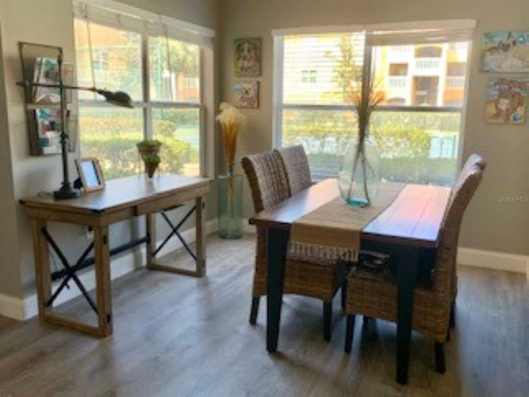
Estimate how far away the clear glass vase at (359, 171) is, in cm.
273.8
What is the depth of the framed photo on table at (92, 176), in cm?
291.4
